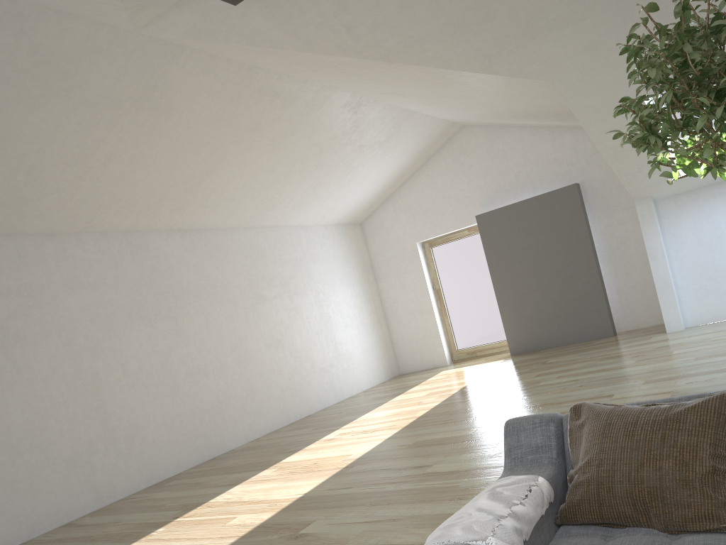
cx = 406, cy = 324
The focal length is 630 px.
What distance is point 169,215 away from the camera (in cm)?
730

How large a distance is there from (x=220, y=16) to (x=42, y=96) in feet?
4.93

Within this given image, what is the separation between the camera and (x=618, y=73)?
553 cm

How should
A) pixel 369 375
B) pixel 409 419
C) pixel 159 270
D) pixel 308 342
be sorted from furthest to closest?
pixel 369 375 → pixel 308 342 → pixel 159 270 → pixel 409 419

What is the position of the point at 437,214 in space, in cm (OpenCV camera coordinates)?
(52, -182, 1039)

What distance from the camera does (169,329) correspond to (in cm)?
730

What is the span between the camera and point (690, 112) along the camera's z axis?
78.8 inches

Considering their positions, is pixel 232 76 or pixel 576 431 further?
pixel 232 76

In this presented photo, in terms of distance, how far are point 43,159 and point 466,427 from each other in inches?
170

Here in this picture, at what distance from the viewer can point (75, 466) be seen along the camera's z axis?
607 cm

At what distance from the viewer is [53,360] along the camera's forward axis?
20.0 ft

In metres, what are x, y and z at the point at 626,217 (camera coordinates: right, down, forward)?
(3.13, -1.52, 8.95)

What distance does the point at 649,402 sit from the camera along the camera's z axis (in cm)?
201

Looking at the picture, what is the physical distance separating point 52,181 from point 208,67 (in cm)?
175

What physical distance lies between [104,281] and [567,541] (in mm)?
6247

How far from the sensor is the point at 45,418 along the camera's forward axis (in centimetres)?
592

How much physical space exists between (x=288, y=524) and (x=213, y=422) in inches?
151

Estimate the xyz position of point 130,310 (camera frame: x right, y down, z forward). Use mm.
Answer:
(-3037, -157, 6912)

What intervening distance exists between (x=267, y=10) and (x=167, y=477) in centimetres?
485

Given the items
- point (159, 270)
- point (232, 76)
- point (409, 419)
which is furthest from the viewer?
point (159, 270)

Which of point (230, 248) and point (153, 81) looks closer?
point (153, 81)

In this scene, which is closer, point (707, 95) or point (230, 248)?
point (707, 95)

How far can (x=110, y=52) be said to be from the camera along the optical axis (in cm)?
479
